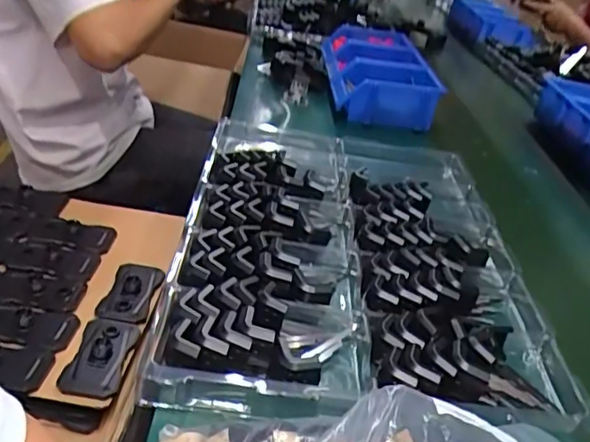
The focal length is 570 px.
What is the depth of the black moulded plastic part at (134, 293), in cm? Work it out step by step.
Endpoints: (143, 265), (118, 320)
Physical span ≈ 7.5 cm
Apparent span = √((143 − 118)² + (320 − 265)²) = 60 px
Depth = focal length × physical span / apparent span = 570 × 7.5 / 60 = 71.2 cm
